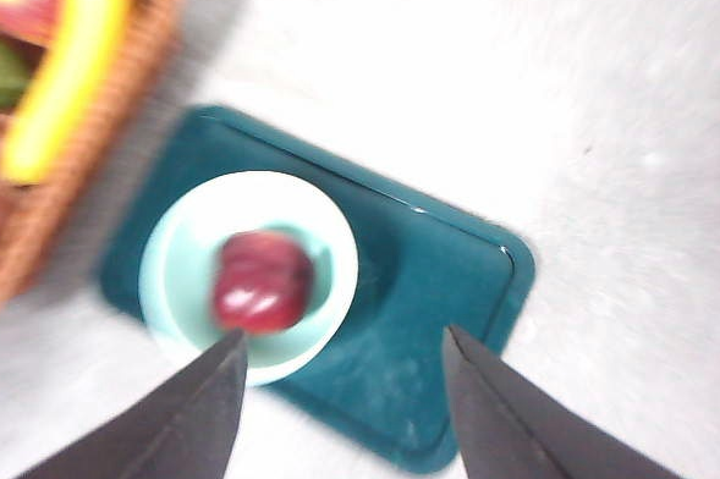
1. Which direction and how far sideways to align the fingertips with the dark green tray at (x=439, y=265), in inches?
2.5 inches right.
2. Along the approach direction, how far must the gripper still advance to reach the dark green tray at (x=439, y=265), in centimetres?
Around 21.6 centimetres forward.
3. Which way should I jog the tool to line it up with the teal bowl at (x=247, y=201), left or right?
That's left.
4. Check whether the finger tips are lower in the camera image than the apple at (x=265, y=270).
Yes.
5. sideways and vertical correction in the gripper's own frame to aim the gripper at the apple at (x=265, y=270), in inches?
Move the gripper 1.7 inches left and 2.8 inches down.
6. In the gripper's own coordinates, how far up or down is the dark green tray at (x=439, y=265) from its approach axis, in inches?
Move the gripper 3.5 inches down.
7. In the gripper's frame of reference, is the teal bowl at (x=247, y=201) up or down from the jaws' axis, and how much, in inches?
It's 1.7 inches down in the gripper's frame.
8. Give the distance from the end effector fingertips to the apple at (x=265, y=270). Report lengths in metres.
It measures 0.197 metres.
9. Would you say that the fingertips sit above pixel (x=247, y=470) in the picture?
Yes.
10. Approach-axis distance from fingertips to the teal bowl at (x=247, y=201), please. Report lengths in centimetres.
Still 21.9 centimetres.
